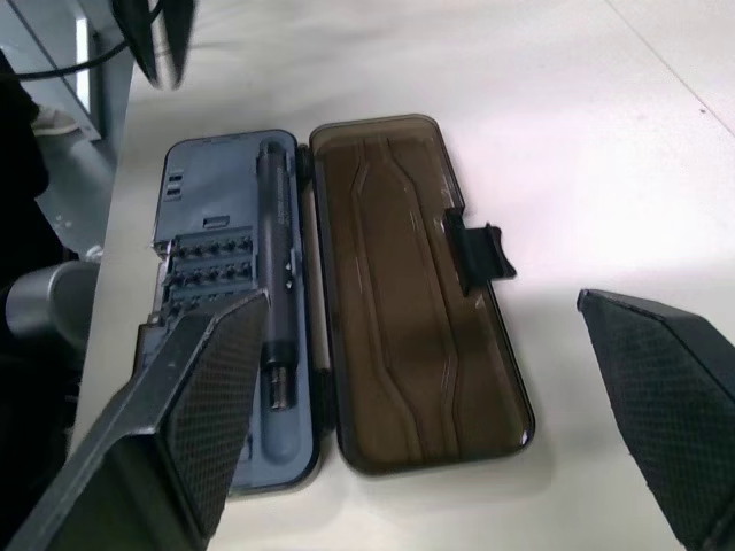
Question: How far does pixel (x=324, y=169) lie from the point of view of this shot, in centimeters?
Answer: Roughly 27.4cm

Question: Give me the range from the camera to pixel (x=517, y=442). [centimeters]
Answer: Roughly 18.4cm

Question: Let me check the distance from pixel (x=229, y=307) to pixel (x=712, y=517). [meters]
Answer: Roughly 0.081m

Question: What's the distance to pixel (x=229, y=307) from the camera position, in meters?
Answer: Roughly 0.081m

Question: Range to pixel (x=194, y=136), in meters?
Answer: Roughly 0.298m

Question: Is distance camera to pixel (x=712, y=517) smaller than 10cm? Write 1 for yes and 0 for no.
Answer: 1

